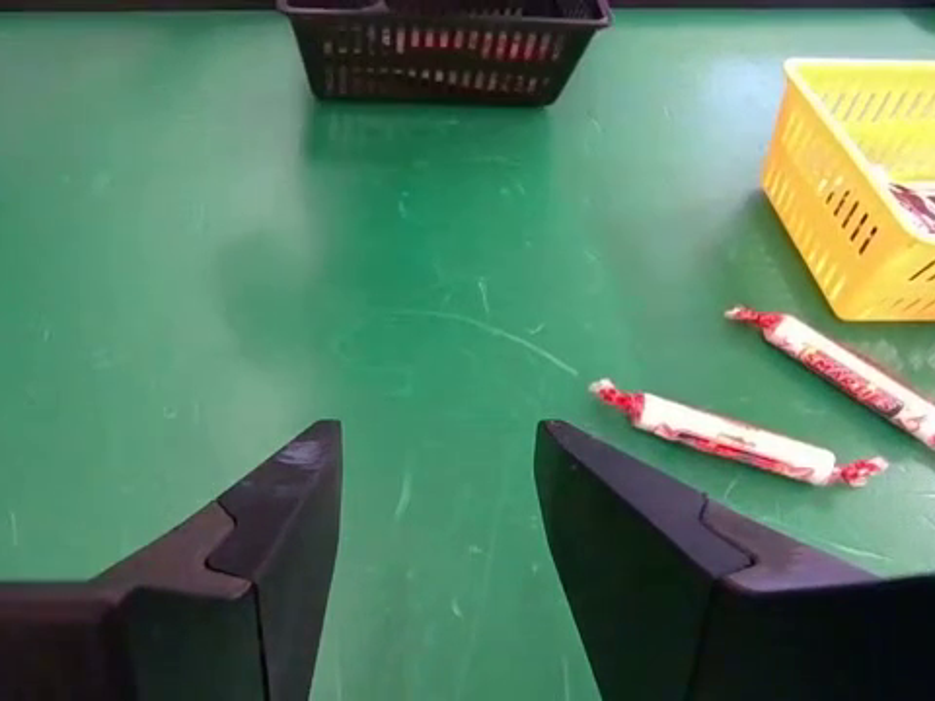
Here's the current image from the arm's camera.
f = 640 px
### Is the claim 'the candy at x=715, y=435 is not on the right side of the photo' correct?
no

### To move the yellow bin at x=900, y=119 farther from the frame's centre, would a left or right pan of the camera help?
left

